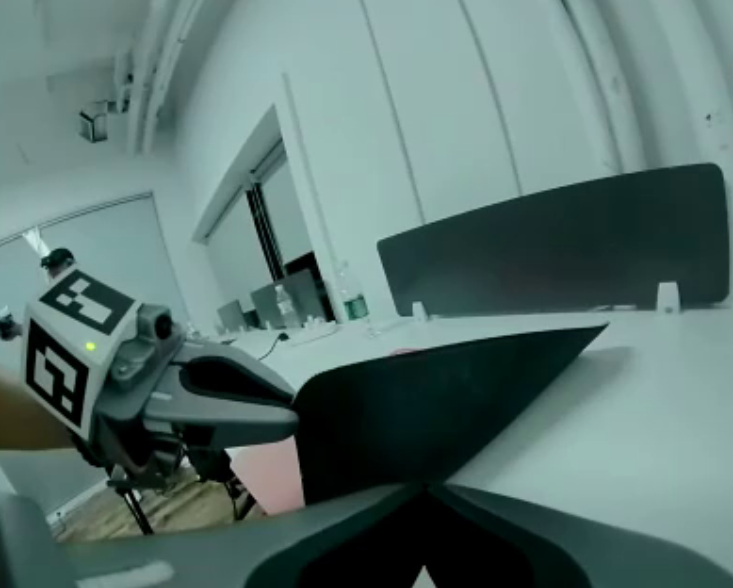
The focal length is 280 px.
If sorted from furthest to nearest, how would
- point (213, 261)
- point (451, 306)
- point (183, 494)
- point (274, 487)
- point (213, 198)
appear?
point (213, 261)
point (213, 198)
point (183, 494)
point (451, 306)
point (274, 487)

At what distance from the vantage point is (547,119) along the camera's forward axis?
1.698ft

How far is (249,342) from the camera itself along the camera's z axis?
154.3 centimetres

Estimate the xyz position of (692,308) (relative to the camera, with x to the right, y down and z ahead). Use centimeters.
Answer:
(55.9, -0.5, 30.3)

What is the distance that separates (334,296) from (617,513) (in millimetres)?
1153

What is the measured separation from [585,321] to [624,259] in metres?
0.137

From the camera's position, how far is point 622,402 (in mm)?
209

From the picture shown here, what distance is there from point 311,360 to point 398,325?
0.270m

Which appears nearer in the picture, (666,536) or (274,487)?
(666,536)

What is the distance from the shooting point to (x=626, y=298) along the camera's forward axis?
394 millimetres

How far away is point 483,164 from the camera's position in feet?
2.175

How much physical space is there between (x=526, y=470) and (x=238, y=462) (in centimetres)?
38.1

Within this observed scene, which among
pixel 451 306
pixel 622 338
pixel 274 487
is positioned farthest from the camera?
pixel 451 306

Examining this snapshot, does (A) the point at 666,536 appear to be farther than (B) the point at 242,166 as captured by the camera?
No

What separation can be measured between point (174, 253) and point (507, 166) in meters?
3.017

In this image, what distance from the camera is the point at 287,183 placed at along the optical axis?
1.632m

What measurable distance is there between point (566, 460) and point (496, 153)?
0.681 m

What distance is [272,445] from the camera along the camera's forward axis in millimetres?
383

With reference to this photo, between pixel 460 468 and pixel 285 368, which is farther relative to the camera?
pixel 285 368

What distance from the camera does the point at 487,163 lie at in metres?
0.654

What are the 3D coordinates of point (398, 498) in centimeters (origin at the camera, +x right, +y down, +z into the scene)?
(0.9, 7.2, 8.5)

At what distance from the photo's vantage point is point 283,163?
160.9 centimetres

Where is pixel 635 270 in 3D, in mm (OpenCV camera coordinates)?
(466, -64, 372)
